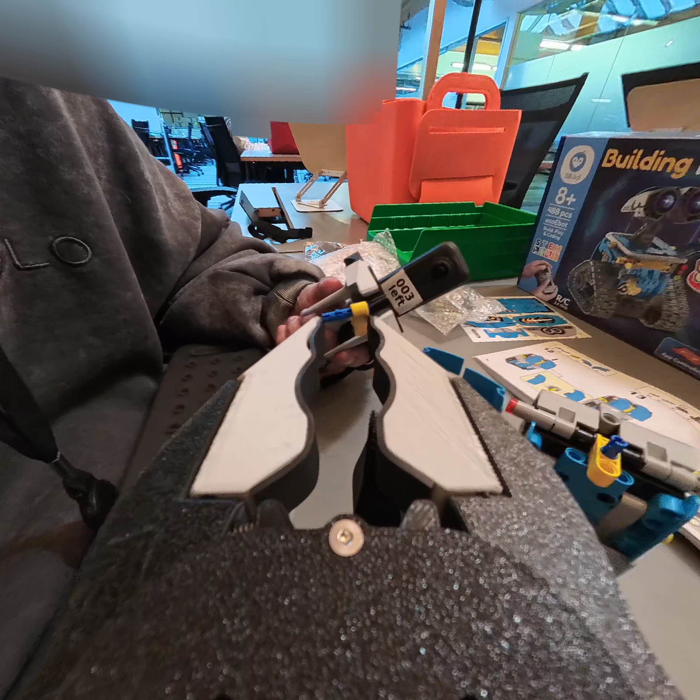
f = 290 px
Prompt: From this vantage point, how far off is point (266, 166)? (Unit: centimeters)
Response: 272.1 cm

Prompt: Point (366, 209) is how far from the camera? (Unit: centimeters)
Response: 83.6 cm

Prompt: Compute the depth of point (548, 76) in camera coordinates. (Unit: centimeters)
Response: 393.8 cm

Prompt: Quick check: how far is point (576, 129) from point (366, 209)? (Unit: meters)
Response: 4.610 m

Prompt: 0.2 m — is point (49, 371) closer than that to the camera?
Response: No

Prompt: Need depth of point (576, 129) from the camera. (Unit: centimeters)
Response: 366.8 cm

